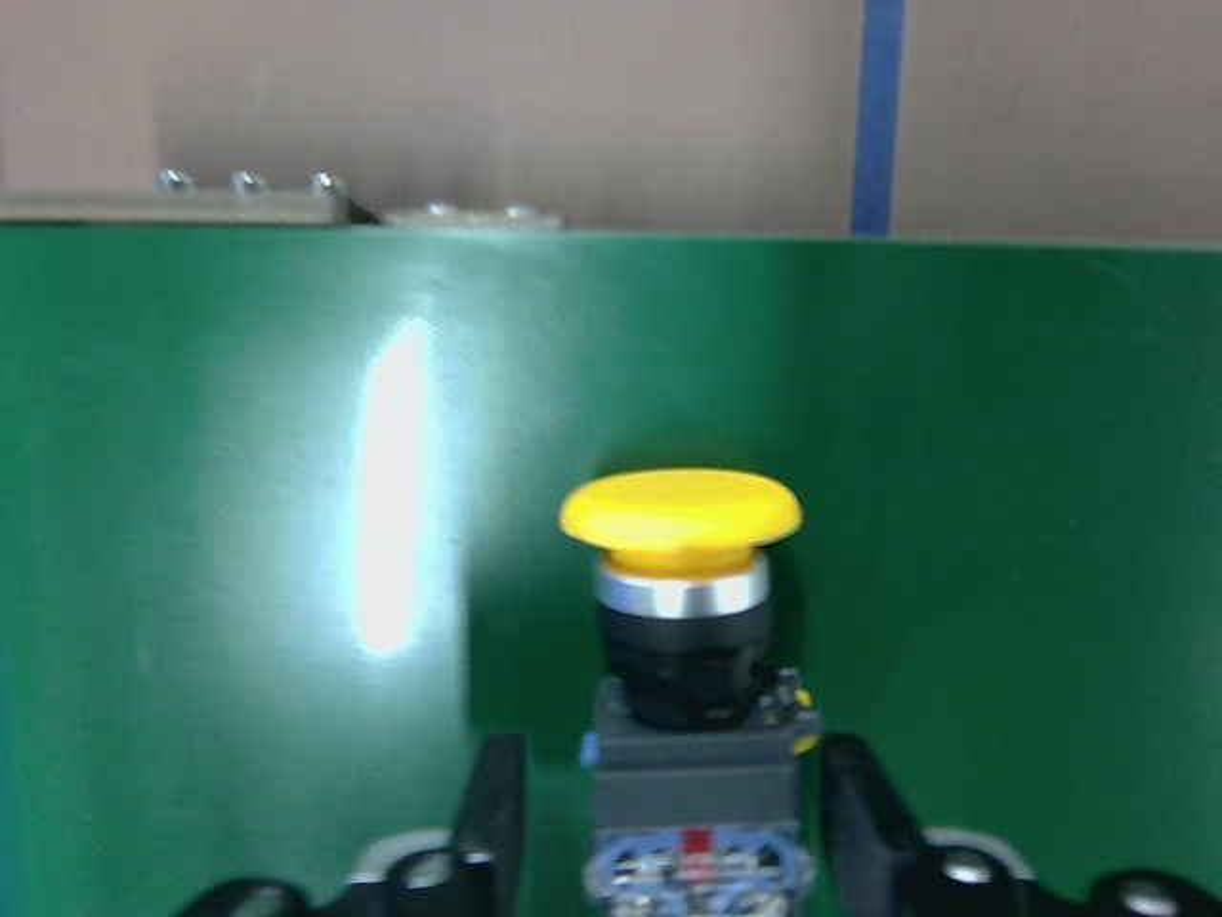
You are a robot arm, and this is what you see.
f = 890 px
### the depth at the yellow-capped button?
[a] 14.7 centimetres
[b] 8.2 centimetres
a

